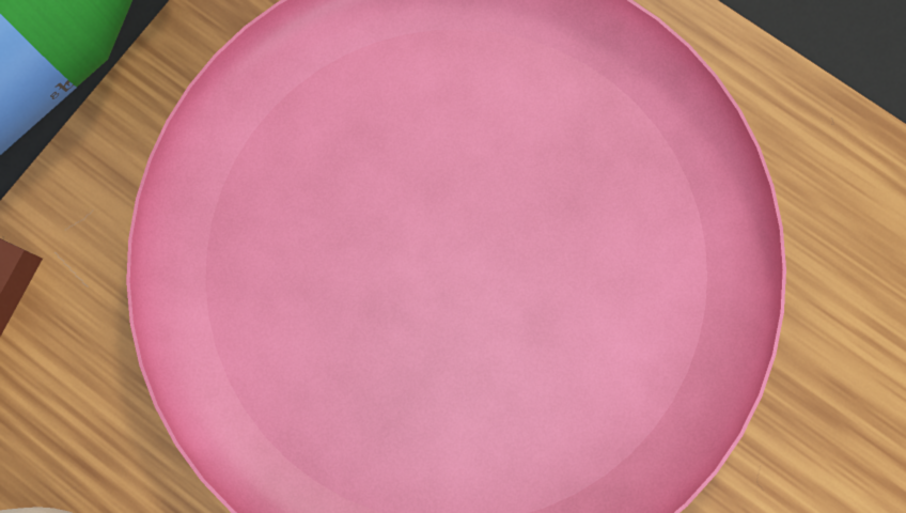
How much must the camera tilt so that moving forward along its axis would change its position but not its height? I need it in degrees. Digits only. 79
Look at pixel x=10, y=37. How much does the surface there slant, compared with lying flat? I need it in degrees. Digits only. 34
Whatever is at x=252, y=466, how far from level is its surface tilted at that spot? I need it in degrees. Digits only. 27
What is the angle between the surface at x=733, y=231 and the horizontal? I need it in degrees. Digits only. 27
